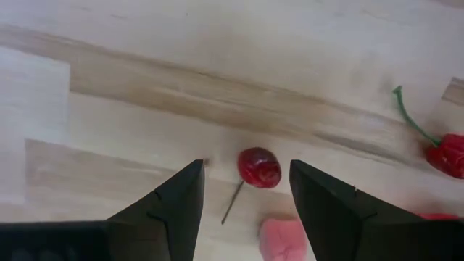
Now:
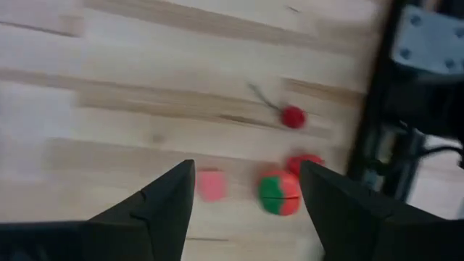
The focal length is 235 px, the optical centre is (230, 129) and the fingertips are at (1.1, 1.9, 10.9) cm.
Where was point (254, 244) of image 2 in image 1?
out of view
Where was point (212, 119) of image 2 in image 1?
[304, 138]
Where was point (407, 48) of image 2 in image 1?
out of view
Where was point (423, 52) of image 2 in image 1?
out of view
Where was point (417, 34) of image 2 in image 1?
out of view
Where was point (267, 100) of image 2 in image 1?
[408, 115]
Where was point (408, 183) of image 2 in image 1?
out of view
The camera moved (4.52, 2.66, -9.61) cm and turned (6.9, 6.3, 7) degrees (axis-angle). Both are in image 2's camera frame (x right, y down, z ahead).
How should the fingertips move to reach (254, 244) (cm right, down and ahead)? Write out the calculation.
Match in image 1: out of view, so can't triangulate
Depth by eye ≈ 26.7 cm
Right of the camera = (x - centre x) * depth / focal length = (254 - 230) * 26.7 / 235 = 2.7 cm
Down from the camera = (y - centre y) * depth / focal length = (244 - 129) * 26.7 / 235 = 13.1 cm
From the fingertips = (right, down, depth) - fingertips = (2.7, 13.1, 26.7) - (1.1, 1.9, 10.9) = (1.6, 11.2, 15.8) cm
If I closed now, would that point be between the fingertips? no
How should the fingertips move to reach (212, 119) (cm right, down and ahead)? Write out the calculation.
Match in image 1: (304, 138)
Lens distortion: small
With the camera's turn undone = (304, 138) rotated by (-6.9, -6.3, -7) degrees = (279, 158)
Shift in x = 279 - 212 = 67 px
Pixels from centre = 279 - 230 = 49 px
Depth = (focal length * move right - pixels from centre * move ahead) / shift = (235 * 4.52 - 49 * (-9.61)) / 67 = (1062.2 - (-470.89)) / 67 = 1533.09 / 67 = 22.9 cm
Right of the camera = (x - centre x) * depth / focal length = (212 - 230) * 22.9 / 235 = -1.8 cm
Down from the camera = (y - centre y) * depth / focal length = (119 - 129) * 22.9 / 235 = -1.0 cm
From the fingertips = (right, down, depth) - fingertips = (-1.8, -1.0, 22.9) - (1.1, 1.9, 10.9) = (-2.9, -2.9, 12.0) cm
If I closed now, would that point be between the fingertips? no
